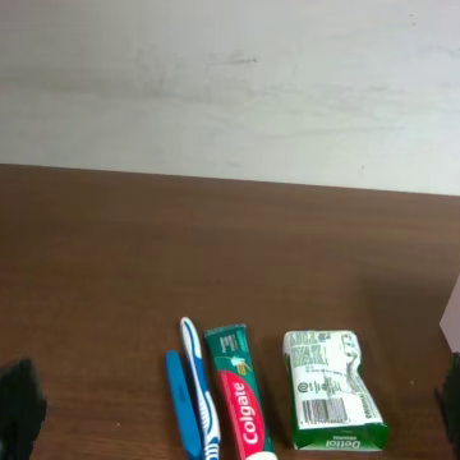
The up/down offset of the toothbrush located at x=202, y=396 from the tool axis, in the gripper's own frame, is 150 millimeters down.
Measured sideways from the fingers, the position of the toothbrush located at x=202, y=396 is 29 millimeters to the left.
